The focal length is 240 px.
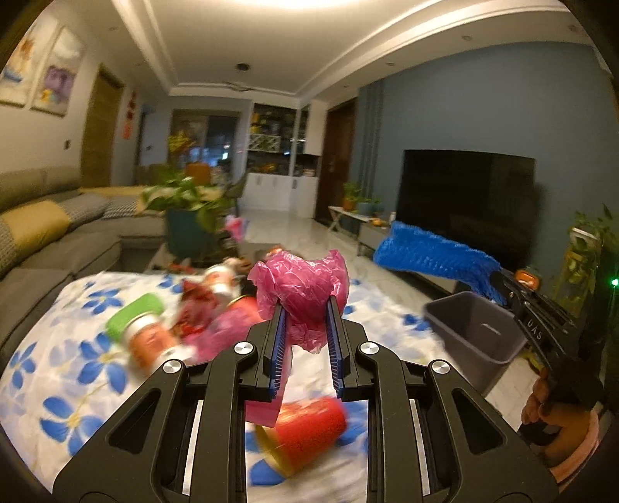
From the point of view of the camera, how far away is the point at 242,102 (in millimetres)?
4284

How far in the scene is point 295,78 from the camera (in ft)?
11.52

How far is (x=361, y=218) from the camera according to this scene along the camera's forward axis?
2681 millimetres

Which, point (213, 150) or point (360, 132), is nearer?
point (360, 132)

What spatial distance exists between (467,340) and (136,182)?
4.82 m

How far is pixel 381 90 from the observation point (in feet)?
8.84

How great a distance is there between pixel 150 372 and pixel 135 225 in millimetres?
1729

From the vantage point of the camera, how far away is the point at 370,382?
0.07 meters

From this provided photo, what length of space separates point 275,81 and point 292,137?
1.44 meters

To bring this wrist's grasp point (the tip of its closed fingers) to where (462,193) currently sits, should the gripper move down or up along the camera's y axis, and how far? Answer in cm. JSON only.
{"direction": "up", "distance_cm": 48.3}

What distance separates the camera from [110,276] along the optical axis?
421 millimetres

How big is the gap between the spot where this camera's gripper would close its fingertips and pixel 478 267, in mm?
196

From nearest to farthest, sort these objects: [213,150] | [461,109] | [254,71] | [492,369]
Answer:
[492,369] < [461,109] < [254,71] < [213,150]

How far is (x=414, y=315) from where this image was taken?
1.361 ft

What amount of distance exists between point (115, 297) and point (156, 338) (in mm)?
229

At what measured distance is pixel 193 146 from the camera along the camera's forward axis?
14.033ft

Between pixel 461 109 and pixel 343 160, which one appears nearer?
pixel 461 109

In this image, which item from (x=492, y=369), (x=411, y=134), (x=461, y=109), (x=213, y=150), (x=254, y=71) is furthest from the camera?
(x=213, y=150)

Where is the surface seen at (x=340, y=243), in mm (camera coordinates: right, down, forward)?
(438, -50, 3115)

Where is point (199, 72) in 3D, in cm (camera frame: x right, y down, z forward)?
(-192.9, -314.2, 302.0)

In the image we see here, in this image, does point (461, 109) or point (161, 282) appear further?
point (461, 109)

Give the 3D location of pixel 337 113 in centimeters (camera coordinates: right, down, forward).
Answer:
(57.3, -253.2, 392.5)

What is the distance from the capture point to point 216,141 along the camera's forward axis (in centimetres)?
442.8

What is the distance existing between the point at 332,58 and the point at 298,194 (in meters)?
2.85

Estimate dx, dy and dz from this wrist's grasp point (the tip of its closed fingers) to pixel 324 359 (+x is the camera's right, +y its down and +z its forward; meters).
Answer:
(0.025, 0.126, 0.183)

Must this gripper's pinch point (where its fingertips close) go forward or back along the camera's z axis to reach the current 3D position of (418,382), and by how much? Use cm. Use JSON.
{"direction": "back", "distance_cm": 6.6}

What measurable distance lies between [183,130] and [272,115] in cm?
200.6
